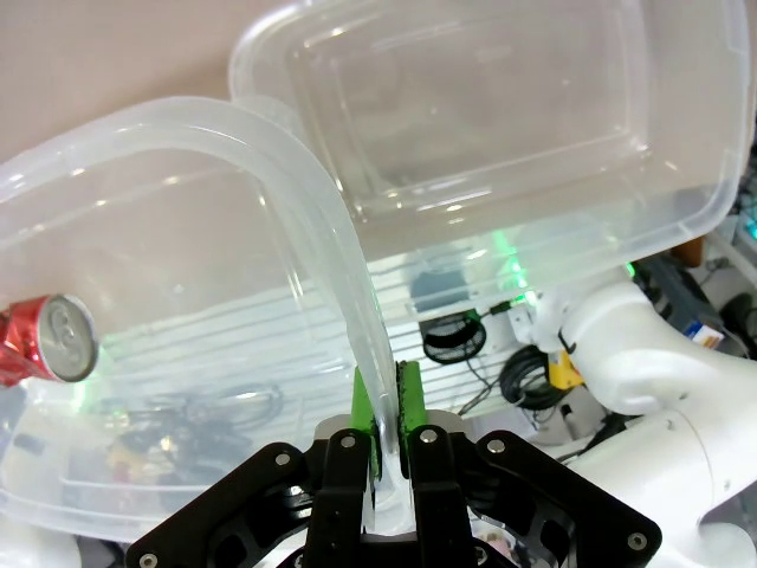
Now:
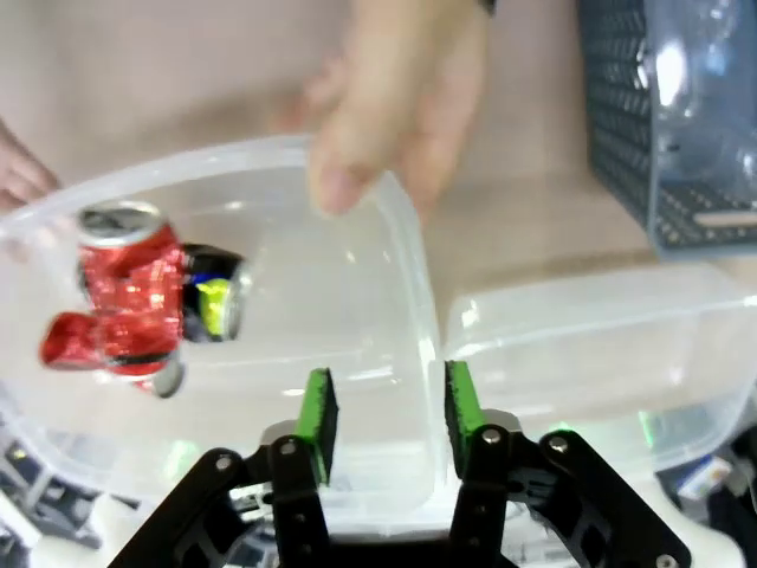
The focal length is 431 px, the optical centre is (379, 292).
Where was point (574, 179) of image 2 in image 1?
out of view
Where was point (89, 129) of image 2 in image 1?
out of view
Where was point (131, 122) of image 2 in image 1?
out of view
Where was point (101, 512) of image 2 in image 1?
[8, 466]
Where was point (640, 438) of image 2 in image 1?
[612, 224]
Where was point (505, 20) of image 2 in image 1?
out of view
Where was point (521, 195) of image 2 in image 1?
out of view
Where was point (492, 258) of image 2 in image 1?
out of view
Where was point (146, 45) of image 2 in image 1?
out of view
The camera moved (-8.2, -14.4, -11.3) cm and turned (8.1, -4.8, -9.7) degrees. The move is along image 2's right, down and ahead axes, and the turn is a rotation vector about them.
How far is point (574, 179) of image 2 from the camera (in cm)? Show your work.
Match in image 1: out of view, so can't triangulate
Estimated depth ≈ 32.8 cm
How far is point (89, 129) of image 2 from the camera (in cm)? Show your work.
Match in image 1: out of view, so can't triangulate
Estimated depth ≈ 32.1 cm
